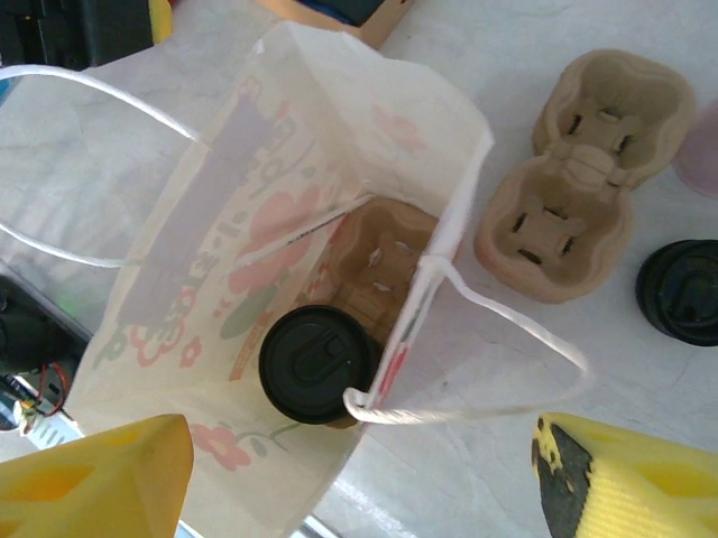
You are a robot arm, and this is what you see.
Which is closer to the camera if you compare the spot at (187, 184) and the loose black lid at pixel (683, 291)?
the spot at (187, 184)
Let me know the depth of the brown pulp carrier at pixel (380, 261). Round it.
45 centimeters
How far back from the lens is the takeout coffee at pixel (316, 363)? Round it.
33 centimeters
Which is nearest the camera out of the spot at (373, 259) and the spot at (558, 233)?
the spot at (558, 233)
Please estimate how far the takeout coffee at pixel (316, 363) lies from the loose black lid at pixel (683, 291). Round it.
33 centimeters
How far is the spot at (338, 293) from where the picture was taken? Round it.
42 centimeters
